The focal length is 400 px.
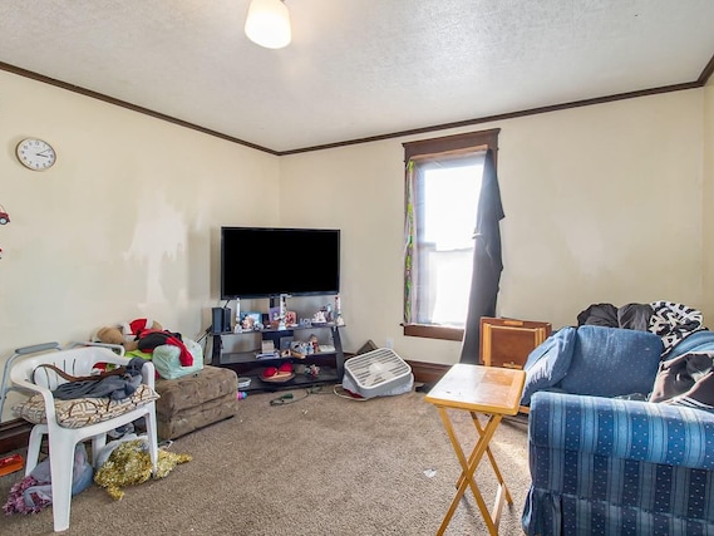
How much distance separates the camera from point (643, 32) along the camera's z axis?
220cm

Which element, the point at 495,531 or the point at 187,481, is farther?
the point at 187,481

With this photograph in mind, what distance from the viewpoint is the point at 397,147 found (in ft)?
13.3

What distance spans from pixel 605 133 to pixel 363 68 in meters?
2.00

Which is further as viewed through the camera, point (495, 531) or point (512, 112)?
point (512, 112)

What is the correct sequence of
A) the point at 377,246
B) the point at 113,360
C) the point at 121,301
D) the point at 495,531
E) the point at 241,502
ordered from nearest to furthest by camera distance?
the point at 495,531 < the point at 241,502 < the point at 113,360 < the point at 121,301 < the point at 377,246

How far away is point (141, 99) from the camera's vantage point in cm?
326

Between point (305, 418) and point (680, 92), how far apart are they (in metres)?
3.73

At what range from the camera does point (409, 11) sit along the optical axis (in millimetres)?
2053

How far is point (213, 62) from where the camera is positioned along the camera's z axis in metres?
2.63

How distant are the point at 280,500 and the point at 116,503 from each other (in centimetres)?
83

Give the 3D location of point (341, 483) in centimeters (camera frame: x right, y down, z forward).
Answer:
(-8, 119, 222)

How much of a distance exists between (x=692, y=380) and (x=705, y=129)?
214 cm

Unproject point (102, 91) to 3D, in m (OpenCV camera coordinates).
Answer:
(-1.91, -1.33, 3.10)

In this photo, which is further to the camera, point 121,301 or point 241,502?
point 121,301

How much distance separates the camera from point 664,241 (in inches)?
115

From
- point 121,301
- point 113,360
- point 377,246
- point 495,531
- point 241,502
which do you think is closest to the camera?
point 495,531

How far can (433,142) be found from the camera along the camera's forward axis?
385 centimetres

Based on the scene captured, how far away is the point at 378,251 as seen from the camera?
13.8 ft

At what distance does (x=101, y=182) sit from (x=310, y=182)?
2058mm

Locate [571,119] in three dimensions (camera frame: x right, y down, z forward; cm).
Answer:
(177, -122, 323)

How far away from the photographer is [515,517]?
188cm

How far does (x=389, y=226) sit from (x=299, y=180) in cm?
130
